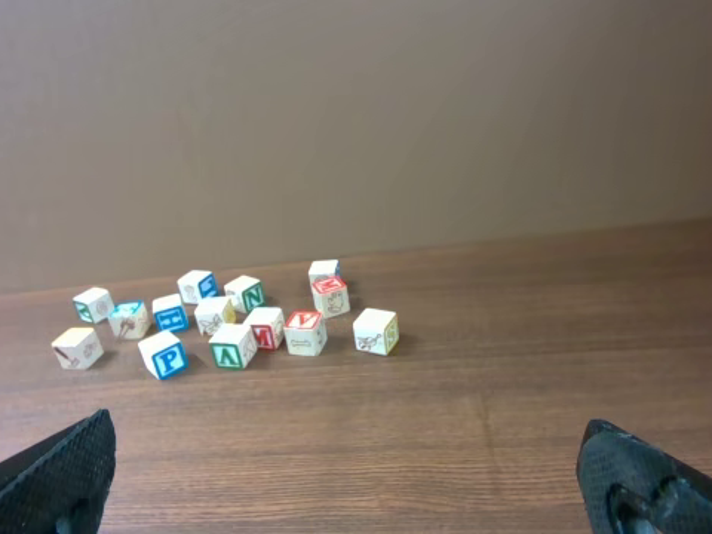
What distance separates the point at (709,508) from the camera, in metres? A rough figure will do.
0.06
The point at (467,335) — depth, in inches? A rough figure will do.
17
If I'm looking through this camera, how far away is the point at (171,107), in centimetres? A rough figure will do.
56
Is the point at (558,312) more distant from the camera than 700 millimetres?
no
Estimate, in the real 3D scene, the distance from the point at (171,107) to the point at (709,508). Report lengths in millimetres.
600
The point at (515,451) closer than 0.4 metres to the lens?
yes
